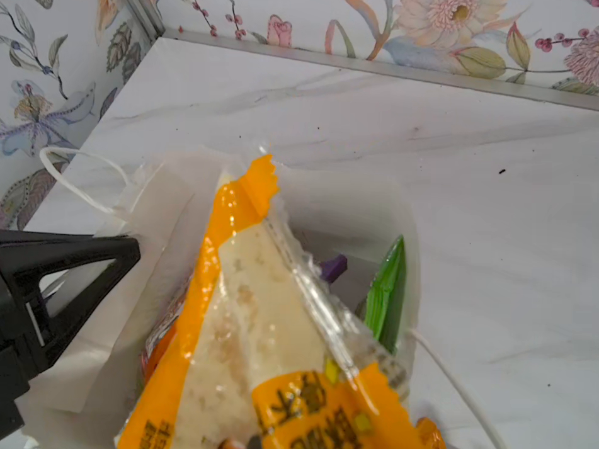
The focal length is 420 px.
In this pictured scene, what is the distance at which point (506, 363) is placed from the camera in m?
0.425

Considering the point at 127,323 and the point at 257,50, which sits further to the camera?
the point at 257,50

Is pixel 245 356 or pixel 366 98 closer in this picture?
pixel 245 356

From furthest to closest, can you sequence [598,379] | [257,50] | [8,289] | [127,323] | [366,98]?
1. [257,50]
2. [366,98]
3. [598,379]
4. [127,323]
5. [8,289]

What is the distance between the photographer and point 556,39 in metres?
0.531

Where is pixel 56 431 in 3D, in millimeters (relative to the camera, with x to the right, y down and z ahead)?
(-136, 107, 229)

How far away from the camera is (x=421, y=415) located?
16.45 inches

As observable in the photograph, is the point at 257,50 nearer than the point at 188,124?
No

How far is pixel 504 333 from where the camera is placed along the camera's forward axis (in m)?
0.437

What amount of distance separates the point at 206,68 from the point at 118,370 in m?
0.550

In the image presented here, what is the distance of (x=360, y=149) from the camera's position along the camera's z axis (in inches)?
22.43

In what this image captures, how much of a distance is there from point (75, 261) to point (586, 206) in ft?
1.651

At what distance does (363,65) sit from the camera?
65.3 centimetres

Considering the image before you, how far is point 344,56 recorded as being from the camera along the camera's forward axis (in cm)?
67.5

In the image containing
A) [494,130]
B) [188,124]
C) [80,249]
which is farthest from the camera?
[188,124]

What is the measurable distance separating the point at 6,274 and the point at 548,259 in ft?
1.578

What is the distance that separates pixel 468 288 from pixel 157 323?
0.327m

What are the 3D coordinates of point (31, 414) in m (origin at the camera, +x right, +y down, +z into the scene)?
(-0.147, 0.097, 0.223)

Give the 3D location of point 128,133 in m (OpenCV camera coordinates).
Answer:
(-0.283, -0.140, 0.674)

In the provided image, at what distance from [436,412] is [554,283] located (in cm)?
17.3

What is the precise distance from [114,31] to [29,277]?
682 millimetres

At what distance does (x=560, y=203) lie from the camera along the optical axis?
1.592 ft

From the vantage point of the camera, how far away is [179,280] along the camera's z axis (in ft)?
1.011
